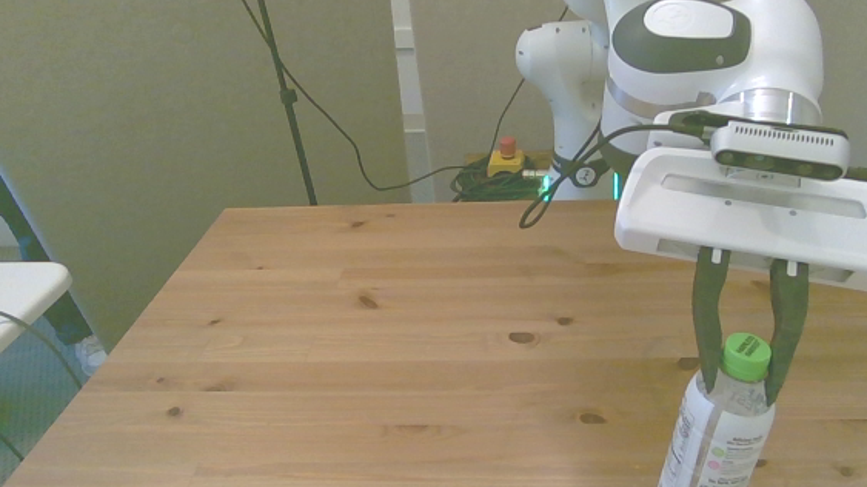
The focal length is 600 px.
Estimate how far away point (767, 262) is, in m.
0.44
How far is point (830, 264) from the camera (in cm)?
40.6
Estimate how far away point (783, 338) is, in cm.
38.9
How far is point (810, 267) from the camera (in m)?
0.41
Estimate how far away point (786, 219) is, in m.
0.42
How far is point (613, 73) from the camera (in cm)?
50.3
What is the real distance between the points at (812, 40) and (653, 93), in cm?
12.7
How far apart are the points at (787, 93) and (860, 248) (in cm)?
12.5
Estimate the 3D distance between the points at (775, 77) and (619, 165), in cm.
16.5
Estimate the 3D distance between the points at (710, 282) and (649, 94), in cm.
16.8
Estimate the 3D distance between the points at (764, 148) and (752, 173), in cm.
2.0
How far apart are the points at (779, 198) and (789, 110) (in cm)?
6.4
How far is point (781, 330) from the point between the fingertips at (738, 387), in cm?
4.7
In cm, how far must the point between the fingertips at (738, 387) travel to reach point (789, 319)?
5.6
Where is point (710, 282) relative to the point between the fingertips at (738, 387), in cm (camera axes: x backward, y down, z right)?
-2.5, -6.6, -0.9
